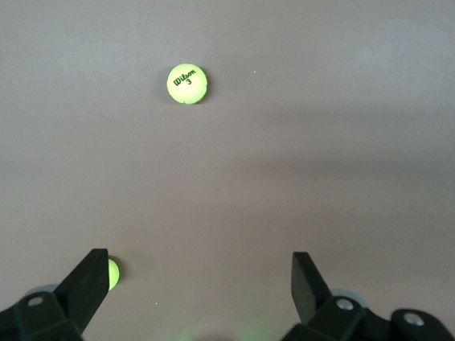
To line the gripper up with the ball, it should move 46 millimetres to the left and 141 millimetres up.
The forward distance from the fingertips along the gripper's pointing direction to the ball is 365 millimetres.
